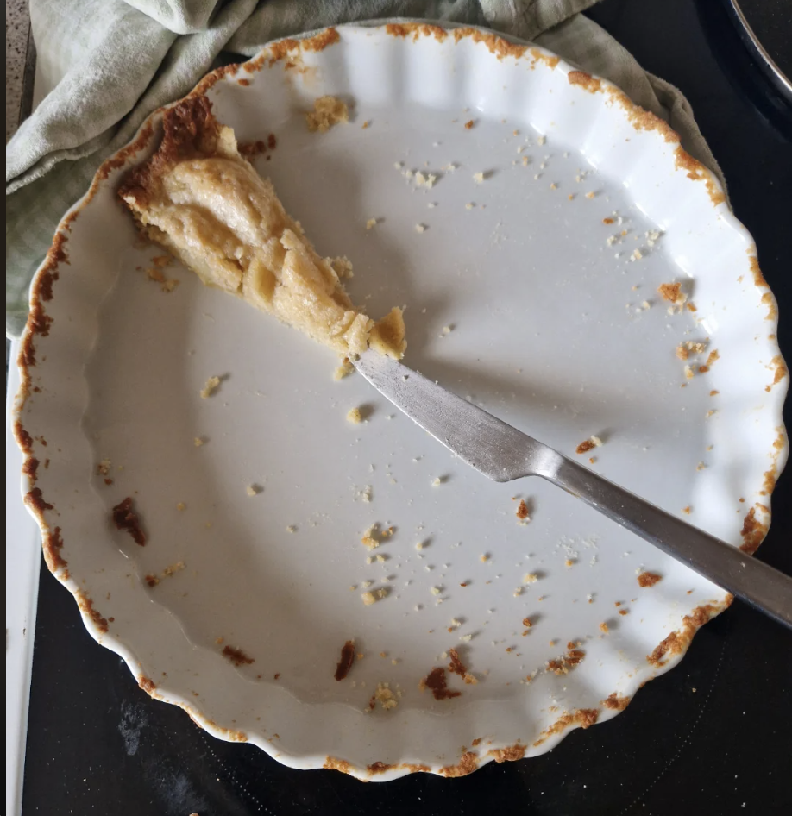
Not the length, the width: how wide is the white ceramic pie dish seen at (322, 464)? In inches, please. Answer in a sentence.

Edge to edge, the white ceramic pie dish seen at (322, 464) spans 11.3 inches.

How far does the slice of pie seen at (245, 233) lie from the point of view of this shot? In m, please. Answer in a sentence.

The slice of pie seen at (245, 233) lies at roughly 0.355 meters from the camera.

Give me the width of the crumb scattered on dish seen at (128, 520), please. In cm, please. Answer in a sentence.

The breadth of the crumb scattered on dish seen at (128, 520) is about 0.9 centimeters.

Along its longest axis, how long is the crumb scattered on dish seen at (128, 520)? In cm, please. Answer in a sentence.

The span of the crumb scattered on dish seen at (128, 520) along its longest direction is 1.9 centimeters.

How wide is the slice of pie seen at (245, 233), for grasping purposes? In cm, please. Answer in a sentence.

Measured across, the slice of pie seen at (245, 233) comes to 4.2 centimeters.

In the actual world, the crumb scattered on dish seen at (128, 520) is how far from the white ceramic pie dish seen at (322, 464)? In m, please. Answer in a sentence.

The distance from the crumb scattered on dish seen at (128, 520) to the white ceramic pie dish seen at (322, 464) is 0.075 meters.

